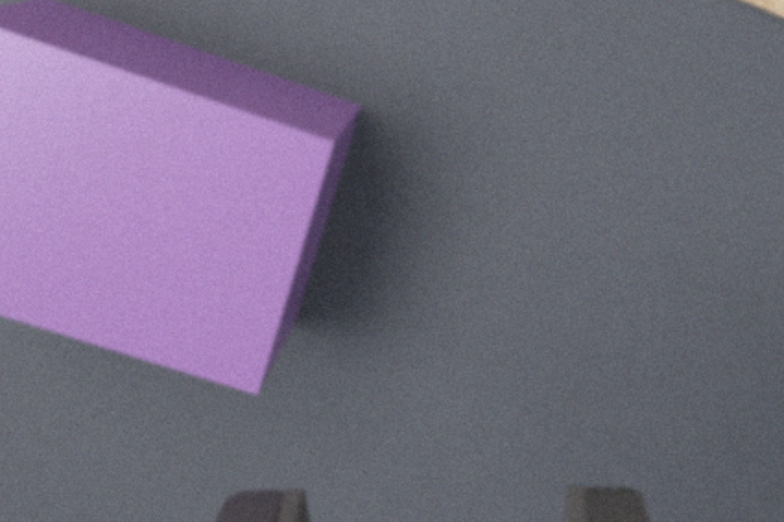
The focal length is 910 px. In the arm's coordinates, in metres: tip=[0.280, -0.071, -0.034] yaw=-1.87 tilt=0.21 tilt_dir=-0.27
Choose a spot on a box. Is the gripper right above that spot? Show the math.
Box: pixel (489, 214)
Where the gripper would land: (464, 305)
Gap right in the image ≈ 0.004 m
Gap up in the image ≈ 0.016 m
Image right, in the arm's axes = (cos(yaw), sin(yaw)) = (cos(-1.87), sin(-1.87)) = (-0.295, -0.956)
Image up, in the arm's axes = (-sin(yaw), cos(yaw)) = (0.956, -0.295)
Move = gap right × image right + gap up × image up = 0.004 × (-0.295, -0.956) + 0.016 × (0.956, -0.295) = (0.014, -0.009) m
Target = tip + move = (0.280, -0.071) + (0.014, -0.009) = (0.294, -0.080) m
Distance to move = √(0.014² + (-0.009)²) = 0.017 m
Lined up (within 0.02 m)? 0.017 < 0.02, so yes
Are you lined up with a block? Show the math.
Block: pixel (130, 189)
Where the gripper would land: (464, 305)
Gap right in the image ≈ -0.043 m
Gap up in the image ≈ 0.028 m
Image right, in the arm's axes = (cos(yaw), sin(yaw)) = (cos(-1.87), sin(-1.87)) = (-0.295, -0.956)
Image up, in the arm's axes = (-sin(yaw), cos(yaw)) = (0.956, -0.295)
Move = gap right × image right + gap up × image up = -0.043 × (-0.295, -0.956) + 0.028 × (0.956, -0.295) = (0.039, 0.033) m
Target = tip + move = (0.280, -0.071) + (0.039, 0.033) = (0.319, -0.038) m
Distance to move = √(0.039² + 0.033²) = 0.051 m
Lined up (within 0.02 m)? 0.051 ≥ 0.02, so no
